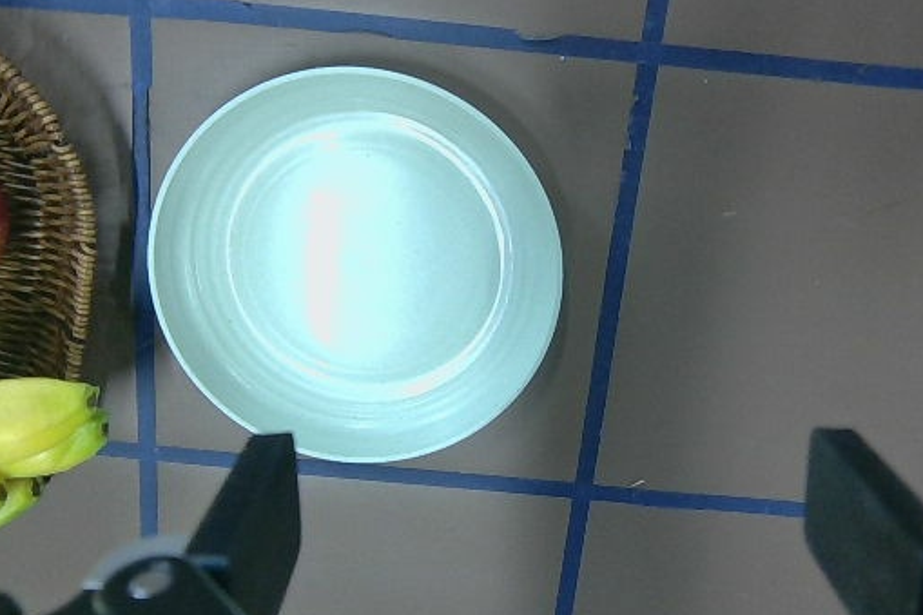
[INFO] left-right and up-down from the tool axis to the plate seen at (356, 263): 8.4 cm left and 2.7 cm down
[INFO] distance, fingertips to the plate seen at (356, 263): 27.6 cm
